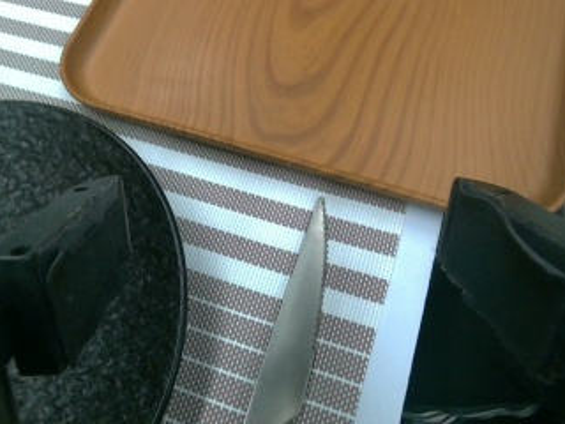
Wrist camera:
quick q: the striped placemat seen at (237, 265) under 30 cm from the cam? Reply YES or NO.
YES.
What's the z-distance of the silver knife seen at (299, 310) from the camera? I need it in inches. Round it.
7
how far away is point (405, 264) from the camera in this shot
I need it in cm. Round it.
18
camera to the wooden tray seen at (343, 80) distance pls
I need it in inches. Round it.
8
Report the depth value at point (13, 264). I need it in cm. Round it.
6
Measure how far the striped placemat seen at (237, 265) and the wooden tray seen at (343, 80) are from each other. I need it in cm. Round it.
11
